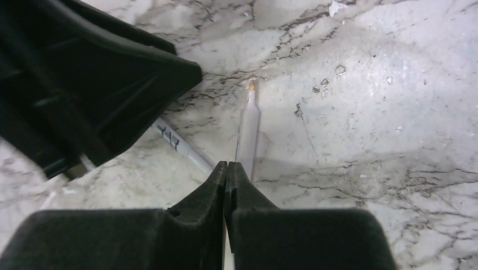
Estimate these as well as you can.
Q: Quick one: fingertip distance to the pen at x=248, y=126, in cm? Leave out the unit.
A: 3.6
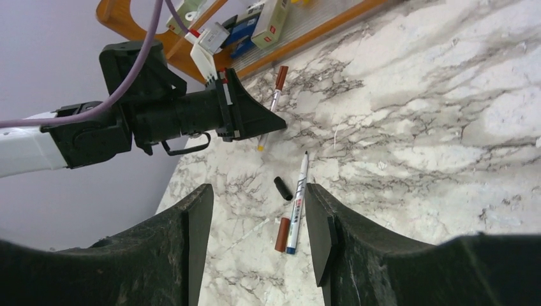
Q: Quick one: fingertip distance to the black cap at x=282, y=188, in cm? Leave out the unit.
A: 22.9
